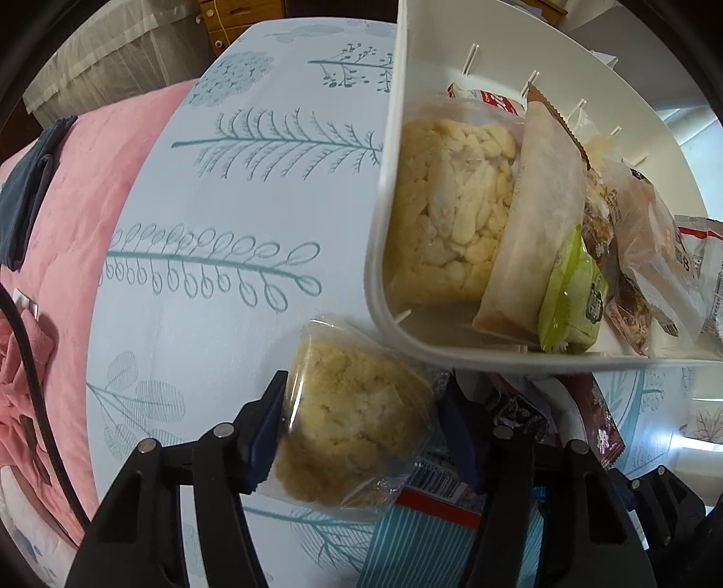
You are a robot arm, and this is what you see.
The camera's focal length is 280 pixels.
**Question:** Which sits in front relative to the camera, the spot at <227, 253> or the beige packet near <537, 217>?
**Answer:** the beige packet near <537, 217>

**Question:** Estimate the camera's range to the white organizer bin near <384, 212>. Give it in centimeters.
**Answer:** 5.4 centimeters

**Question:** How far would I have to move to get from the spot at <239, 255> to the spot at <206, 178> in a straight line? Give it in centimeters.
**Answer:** 6.2 centimeters

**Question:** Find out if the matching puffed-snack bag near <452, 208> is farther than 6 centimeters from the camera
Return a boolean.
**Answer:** true

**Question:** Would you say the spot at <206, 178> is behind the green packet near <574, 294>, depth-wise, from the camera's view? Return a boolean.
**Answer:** true

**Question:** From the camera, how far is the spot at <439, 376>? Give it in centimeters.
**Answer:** 10.4 centimeters

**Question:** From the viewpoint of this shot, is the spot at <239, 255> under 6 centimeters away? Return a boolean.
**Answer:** false

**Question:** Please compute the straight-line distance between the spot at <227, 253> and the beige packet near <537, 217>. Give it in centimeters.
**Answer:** 14.8 centimeters

